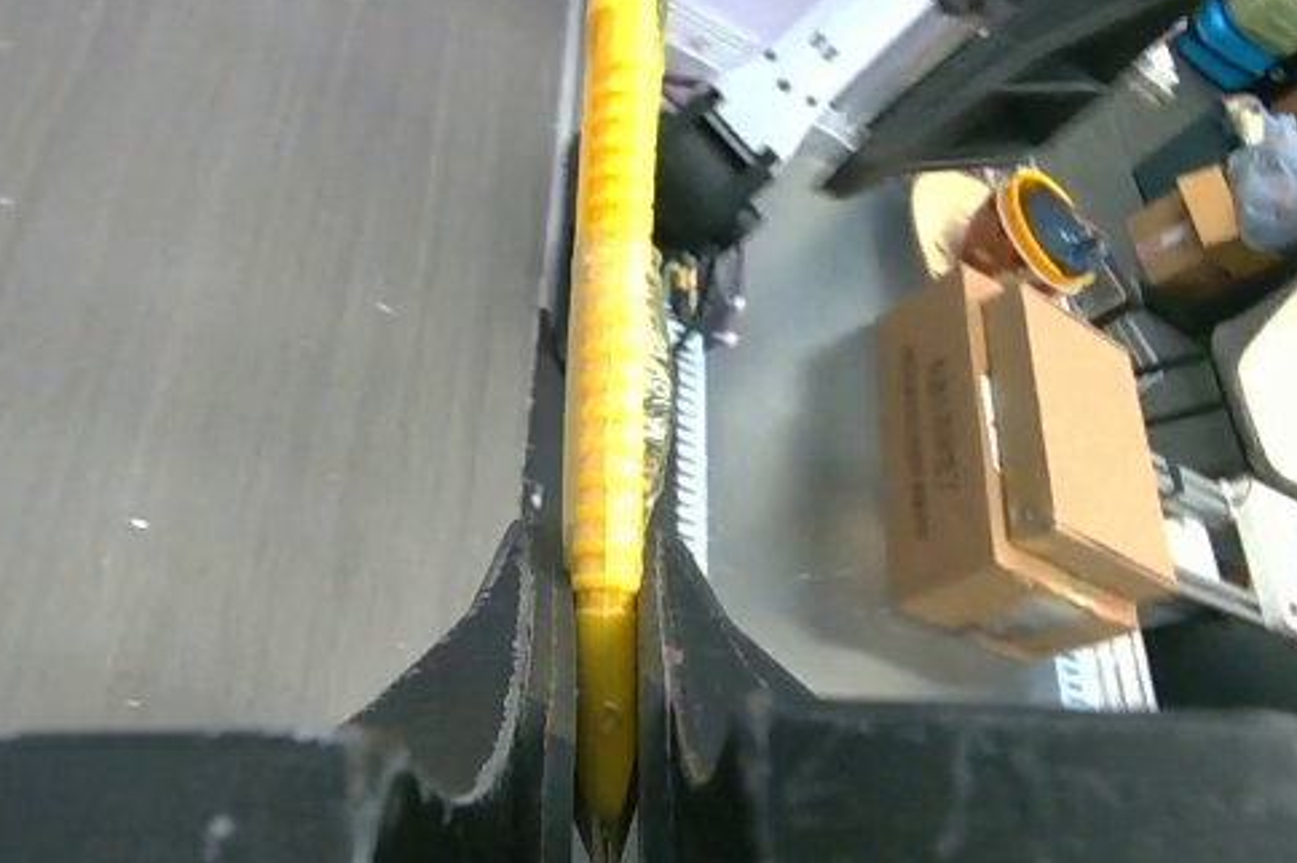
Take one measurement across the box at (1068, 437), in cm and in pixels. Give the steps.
True size ≈ 21.1 cm
Edges: (1038, 294), (1099, 585)
Size in pixels = sqrt((1099 - 1038)^2 + (585 - 294)^2) = 297 px
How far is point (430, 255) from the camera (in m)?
0.634
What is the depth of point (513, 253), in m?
0.674
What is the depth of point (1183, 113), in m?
4.024
